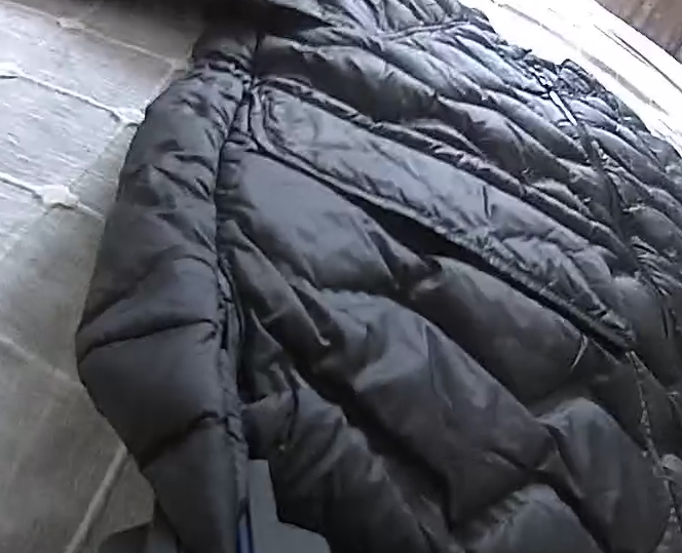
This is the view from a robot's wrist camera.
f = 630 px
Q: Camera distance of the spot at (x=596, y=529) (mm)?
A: About 198mm
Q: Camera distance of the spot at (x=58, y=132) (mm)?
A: About 267mm
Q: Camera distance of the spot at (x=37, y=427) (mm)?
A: About 174mm
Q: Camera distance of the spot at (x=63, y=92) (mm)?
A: About 288mm
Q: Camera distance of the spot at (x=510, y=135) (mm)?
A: About 389mm
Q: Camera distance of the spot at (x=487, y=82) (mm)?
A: About 459mm
